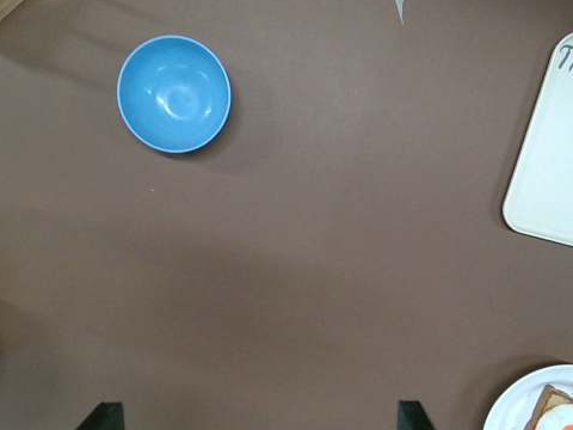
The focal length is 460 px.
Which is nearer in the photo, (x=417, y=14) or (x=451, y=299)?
(x=417, y=14)

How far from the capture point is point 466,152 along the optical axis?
2.006 ft

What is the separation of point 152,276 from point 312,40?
376mm

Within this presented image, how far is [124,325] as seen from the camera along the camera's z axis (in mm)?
639

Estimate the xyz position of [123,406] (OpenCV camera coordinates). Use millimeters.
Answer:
(-235, 276, 653)

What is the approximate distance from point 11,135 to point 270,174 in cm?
34.1

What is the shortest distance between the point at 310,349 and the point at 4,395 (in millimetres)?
446

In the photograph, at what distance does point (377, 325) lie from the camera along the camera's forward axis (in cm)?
64.0

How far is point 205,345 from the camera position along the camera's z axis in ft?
2.109

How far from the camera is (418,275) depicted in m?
0.631

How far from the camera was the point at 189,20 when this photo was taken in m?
0.591

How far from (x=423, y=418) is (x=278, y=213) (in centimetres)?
49.6

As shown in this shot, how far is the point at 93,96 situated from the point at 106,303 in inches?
10.93

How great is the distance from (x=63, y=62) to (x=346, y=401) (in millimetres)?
595

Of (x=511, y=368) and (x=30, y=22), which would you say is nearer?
(x=30, y=22)

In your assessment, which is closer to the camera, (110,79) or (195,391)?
(110,79)

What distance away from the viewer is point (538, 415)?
63.4 centimetres

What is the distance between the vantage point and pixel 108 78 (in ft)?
1.965

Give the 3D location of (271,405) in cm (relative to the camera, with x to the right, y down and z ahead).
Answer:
(-2.1, 27.5, 65.4)

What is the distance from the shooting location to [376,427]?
65.8cm

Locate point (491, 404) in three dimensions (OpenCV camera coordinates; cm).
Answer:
(29.8, 27.6, 65.4)
